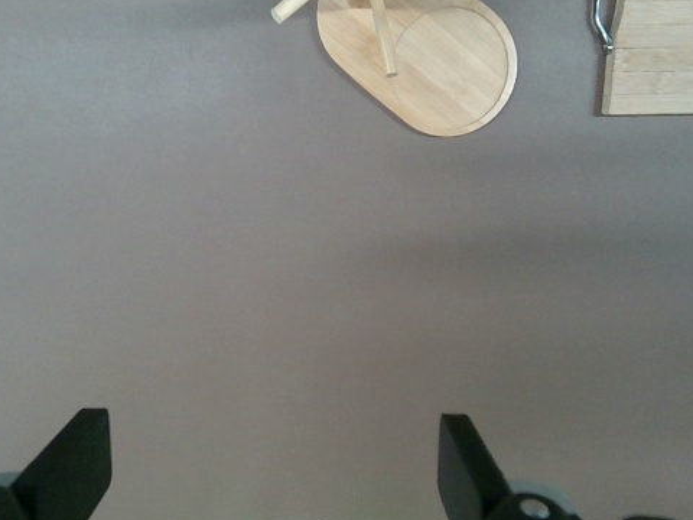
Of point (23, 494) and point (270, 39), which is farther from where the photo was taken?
point (270, 39)

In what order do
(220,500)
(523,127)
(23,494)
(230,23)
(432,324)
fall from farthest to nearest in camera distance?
(220,500)
(432,324)
(523,127)
(230,23)
(23,494)

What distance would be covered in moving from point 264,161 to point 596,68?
35.8 centimetres

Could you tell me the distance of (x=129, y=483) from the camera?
68.6cm

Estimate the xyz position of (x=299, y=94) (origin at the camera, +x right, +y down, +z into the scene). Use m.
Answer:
(-0.049, -0.172, 0.573)

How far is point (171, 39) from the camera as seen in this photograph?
1.804 ft

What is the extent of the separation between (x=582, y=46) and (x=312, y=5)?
280mm

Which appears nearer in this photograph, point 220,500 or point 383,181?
point 383,181

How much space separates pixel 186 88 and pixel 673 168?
20.67 inches

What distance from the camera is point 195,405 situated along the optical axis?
662 millimetres

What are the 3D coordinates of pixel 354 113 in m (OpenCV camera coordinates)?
(0.008, -0.154, 0.581)

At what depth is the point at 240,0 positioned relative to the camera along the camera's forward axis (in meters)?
0.544

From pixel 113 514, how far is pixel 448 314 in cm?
48.6

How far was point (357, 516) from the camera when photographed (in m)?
0.714

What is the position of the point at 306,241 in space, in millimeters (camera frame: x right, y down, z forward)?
(-44, -20, 616)

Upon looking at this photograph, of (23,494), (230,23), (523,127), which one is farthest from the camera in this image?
(523,127)

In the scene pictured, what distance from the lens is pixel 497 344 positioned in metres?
0.661

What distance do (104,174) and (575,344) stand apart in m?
0.562

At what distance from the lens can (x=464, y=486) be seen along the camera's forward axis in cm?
13.0

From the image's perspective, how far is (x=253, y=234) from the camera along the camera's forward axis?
24.02 inches

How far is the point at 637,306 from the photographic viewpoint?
2.159ft

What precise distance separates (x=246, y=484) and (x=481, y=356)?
0.326 metres

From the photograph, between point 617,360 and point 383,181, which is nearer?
point 383,181
